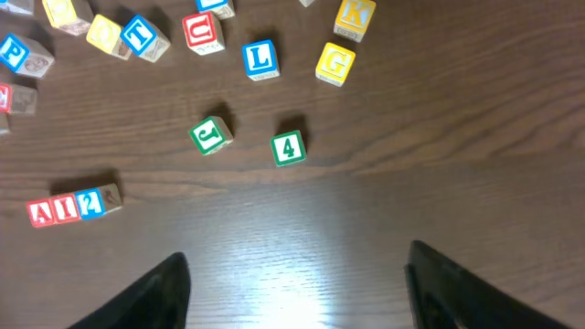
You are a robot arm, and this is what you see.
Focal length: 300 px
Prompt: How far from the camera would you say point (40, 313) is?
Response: Around 37.5 centimetres.

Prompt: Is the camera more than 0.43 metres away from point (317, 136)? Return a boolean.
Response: False

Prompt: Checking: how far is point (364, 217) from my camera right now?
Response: Point (364, 217) sits about 32.7 centimetres away.

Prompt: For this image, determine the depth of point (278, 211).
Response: Its depth is about 33.4 centimetres.

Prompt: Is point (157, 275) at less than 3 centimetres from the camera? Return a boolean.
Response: False

